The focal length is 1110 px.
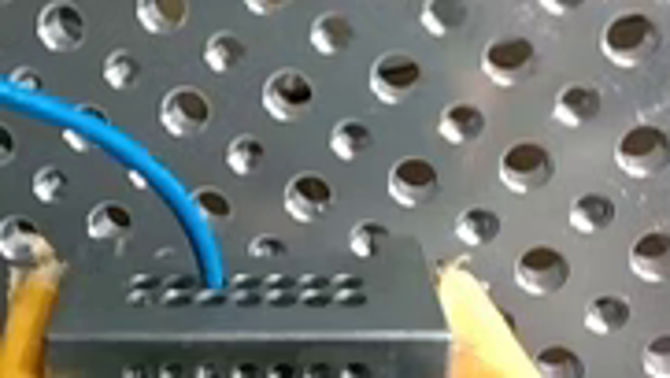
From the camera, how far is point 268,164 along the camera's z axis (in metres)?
0.210

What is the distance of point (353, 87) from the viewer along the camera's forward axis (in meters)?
0.204

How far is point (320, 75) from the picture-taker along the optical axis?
0.669 feet

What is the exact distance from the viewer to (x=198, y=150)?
8.29 inches

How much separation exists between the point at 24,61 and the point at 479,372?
4.92 inches

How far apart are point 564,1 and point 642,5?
13 millimetres

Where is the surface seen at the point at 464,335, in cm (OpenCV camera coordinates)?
(1.4, 1.6, 12.1)

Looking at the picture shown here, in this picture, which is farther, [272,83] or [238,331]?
[272,83]

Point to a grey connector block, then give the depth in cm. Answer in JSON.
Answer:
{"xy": [246, 353], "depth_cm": 10.9}

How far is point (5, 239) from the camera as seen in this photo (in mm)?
221

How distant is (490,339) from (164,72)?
0.104m

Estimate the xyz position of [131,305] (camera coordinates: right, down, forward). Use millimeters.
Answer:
(-21, 12, 113)

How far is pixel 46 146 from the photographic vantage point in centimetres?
21.3

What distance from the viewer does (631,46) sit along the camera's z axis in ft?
0.658

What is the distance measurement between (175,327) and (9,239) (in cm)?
12.3

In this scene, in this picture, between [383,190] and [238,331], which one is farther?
[383,190]

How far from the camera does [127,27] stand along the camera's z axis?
8.04 inches
